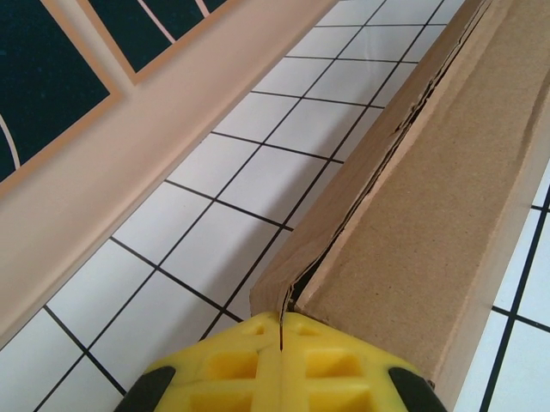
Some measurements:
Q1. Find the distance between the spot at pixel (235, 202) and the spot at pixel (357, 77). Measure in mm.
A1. 252 mm.

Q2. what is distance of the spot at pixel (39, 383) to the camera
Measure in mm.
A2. 315 mm.

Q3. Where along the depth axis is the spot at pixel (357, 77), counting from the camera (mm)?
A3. 471 mm.

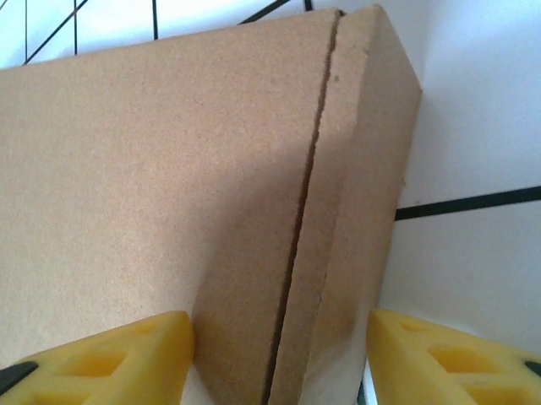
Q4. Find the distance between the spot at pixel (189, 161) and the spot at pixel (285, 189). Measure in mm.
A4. 32 mm.

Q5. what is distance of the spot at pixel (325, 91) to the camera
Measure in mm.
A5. 75 mm.

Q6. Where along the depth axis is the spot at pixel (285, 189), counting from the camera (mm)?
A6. 77 mm.

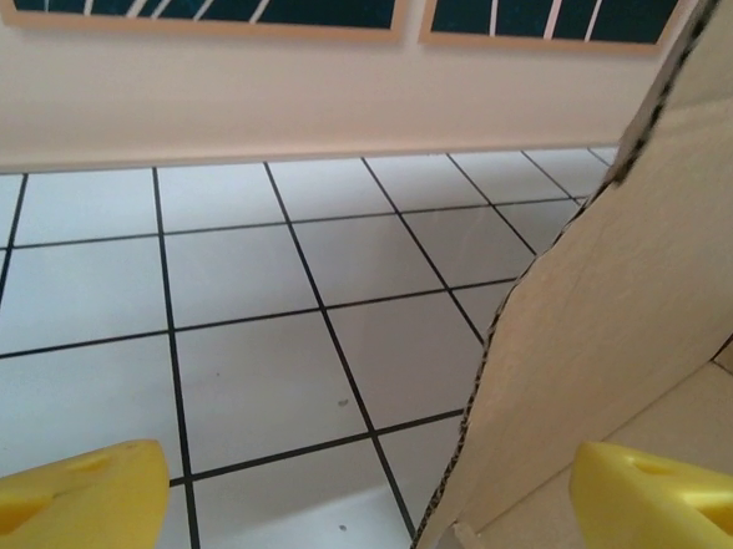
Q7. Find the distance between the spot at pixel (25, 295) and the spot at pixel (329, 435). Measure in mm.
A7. 216 mm.

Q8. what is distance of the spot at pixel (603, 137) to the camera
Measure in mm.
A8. 664 mm.

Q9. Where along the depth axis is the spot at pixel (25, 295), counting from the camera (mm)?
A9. 311 mm.

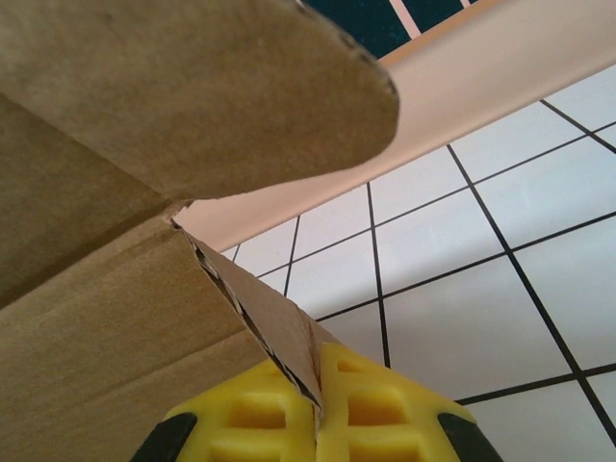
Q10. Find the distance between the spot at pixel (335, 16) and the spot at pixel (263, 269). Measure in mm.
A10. 288 mm.

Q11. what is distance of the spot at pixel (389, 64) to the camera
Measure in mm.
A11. 426 mm.

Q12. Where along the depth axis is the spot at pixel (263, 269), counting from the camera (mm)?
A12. 444 mm.

